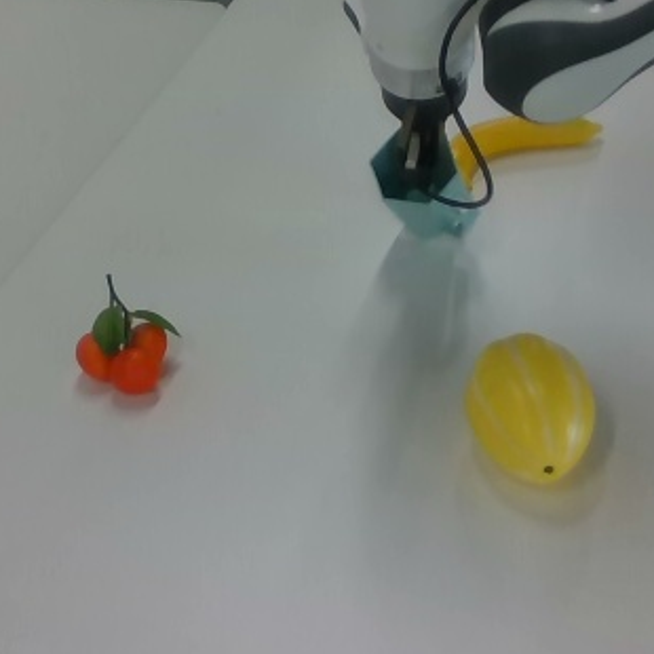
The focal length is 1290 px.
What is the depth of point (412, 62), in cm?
100.6
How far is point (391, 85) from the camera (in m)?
1.051
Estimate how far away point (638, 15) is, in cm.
87.1
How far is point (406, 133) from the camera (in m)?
1.126
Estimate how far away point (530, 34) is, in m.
0.899
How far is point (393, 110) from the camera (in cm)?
110.6
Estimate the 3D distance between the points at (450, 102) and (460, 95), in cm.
1.4
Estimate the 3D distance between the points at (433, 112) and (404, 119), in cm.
2.9
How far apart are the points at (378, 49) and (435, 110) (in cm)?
9.7
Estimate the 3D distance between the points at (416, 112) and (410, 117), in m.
0.011
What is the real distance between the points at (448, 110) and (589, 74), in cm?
21.0
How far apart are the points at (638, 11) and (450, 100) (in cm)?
22.9
